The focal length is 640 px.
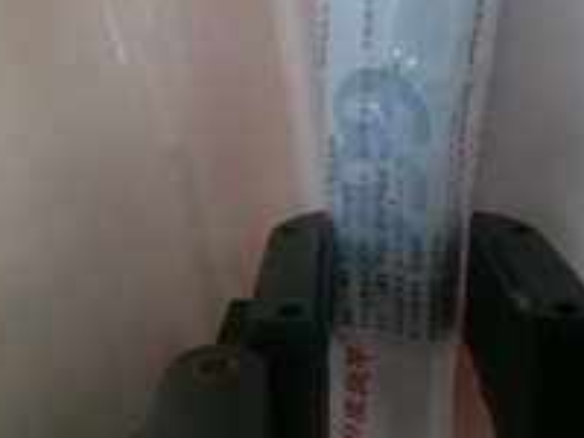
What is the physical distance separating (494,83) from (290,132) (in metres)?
0.039

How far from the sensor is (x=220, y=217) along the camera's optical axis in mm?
136

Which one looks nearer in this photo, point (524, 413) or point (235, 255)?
point (524, 413)

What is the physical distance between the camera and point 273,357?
0.248ft

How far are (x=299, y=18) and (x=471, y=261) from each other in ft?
0.181

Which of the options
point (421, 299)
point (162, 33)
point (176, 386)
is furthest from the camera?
point (162, 33)

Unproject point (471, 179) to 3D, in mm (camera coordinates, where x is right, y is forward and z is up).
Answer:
(26, 90, 6)

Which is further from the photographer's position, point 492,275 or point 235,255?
point 235,255

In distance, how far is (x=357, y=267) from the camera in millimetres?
93

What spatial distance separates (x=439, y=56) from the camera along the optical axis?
0.264ft

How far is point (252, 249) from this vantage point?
0.136 m

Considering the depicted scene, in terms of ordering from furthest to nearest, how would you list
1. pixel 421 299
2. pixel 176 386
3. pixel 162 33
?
pixel 162 33
pixel 421 299
pixel 176 386

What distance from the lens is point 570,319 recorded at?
69 mm

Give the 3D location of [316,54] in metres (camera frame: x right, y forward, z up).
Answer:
(0.005, 0.117, 0.030)

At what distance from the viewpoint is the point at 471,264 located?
3.63 inches

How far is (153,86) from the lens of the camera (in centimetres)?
13.2

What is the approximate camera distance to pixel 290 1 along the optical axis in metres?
0.116

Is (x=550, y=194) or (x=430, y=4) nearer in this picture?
(x=430, y=4)

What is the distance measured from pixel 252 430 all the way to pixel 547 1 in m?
0.080

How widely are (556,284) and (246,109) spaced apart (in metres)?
0.072

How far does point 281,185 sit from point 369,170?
1.64 inches

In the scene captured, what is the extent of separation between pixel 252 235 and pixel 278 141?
2.1cm

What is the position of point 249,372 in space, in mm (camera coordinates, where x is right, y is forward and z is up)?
(-5, 71, -17)
